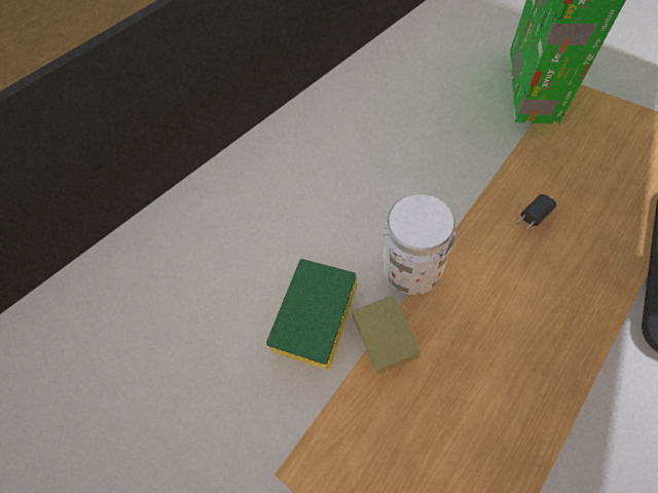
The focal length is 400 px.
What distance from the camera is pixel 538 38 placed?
49.9 cm

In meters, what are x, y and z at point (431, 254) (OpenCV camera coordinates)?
(0.097, 0.007, 0.378)

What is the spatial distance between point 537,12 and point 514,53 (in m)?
0.10

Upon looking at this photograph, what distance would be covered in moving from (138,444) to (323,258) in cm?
28.6

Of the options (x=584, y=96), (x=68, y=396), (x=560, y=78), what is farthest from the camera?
(x=584, y=96)

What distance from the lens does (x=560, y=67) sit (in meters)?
0.49

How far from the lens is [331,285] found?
447mm

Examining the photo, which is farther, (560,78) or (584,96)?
(584,96)

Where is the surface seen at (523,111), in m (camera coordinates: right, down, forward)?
(0.269, -0.187, 0.552)

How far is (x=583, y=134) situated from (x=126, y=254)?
2.109 feet

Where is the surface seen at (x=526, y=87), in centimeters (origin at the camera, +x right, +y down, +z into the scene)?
(26.2, -21.0, 52.9)

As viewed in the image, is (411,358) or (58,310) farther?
(58,310)

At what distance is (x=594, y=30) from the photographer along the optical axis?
442 mm

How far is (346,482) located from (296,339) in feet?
0.47

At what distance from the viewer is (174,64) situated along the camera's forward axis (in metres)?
0.60

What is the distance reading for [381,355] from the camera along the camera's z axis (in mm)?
409

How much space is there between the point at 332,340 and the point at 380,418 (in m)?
0.09

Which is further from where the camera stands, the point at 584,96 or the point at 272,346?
the point at 584,96

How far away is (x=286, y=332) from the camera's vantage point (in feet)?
1.40

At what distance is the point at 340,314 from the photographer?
1.410 feet

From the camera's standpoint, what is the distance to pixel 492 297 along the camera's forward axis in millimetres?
454

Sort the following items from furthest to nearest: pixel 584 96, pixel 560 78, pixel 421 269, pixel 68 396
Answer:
pixel 584 96 > pixel 560 78 > pixel 68 396 > pixel 421 269

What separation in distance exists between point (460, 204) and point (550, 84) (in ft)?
0.62
